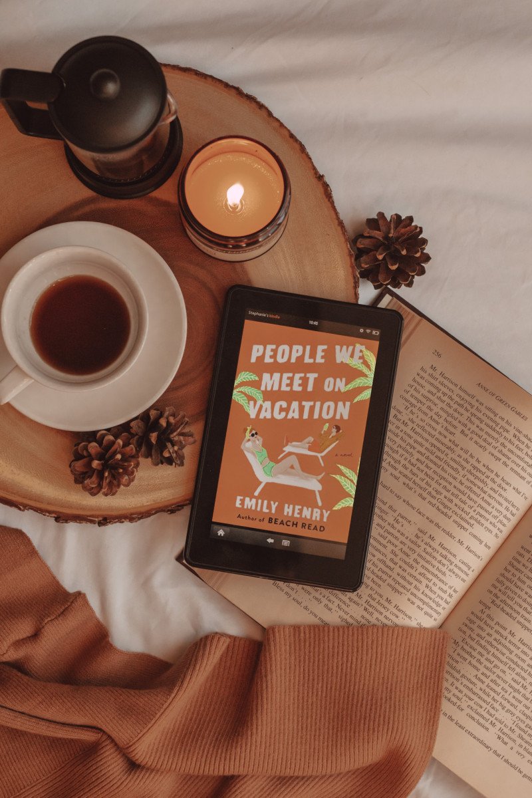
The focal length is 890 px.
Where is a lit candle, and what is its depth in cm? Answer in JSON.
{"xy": [235, 199], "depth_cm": 59.8}
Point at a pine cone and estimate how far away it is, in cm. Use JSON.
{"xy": [391, 251], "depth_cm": 64.7}
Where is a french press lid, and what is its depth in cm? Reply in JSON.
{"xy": [108, 94], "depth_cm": 50.5}
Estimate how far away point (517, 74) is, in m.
0.67
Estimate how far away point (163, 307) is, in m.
0.58
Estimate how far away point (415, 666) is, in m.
0.66
